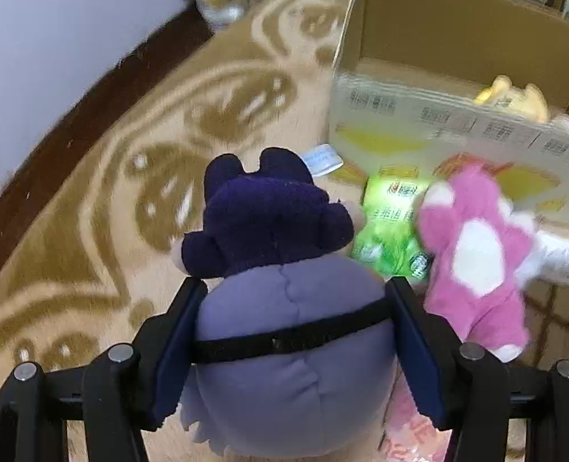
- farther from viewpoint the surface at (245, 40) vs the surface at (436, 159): the surface at (245, 40)
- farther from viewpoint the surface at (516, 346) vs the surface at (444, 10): the surface at (444, 10)
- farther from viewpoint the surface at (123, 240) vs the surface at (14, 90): the surface at (14, 90)
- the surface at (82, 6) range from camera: 73.3 cm
